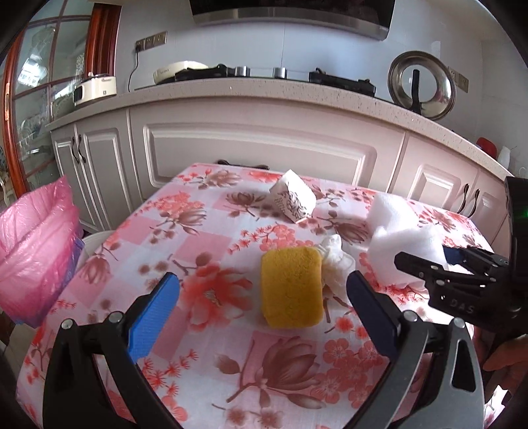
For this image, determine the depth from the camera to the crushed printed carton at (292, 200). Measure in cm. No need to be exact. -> Looks like 28 centimetres.
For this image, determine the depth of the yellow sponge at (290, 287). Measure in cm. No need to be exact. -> Looks like 15 centimetres.
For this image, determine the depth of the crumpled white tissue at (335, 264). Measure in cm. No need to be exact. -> Looks like 17 centimetres.
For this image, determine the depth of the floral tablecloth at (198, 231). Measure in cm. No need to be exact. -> Looks like 26 centimetres.
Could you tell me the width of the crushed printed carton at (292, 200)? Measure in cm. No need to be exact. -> My estimate is 7 centimetres.
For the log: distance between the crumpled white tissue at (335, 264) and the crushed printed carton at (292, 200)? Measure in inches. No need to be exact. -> Looks like 5 inches.
